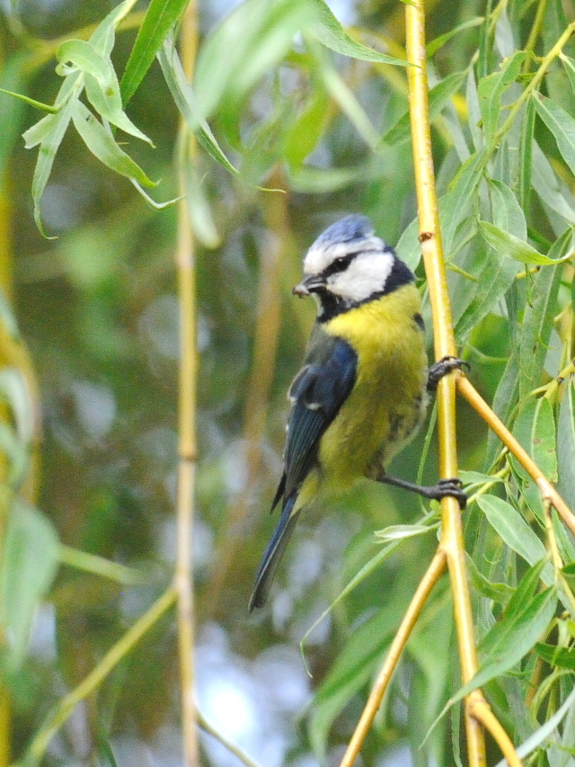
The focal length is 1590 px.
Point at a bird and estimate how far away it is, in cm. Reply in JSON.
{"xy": [354, 381], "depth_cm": 41.8}
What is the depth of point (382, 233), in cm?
42.5
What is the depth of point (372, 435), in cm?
42.2
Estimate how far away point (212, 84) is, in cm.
28.1
